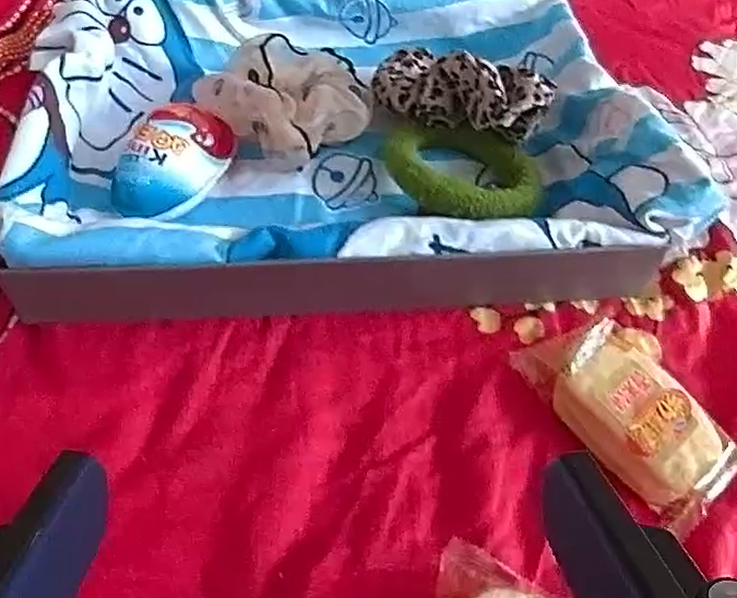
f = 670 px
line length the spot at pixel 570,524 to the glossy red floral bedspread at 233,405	18.1cm
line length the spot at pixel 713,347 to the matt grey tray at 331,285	17.9cm
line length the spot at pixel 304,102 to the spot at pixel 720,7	41.0cm
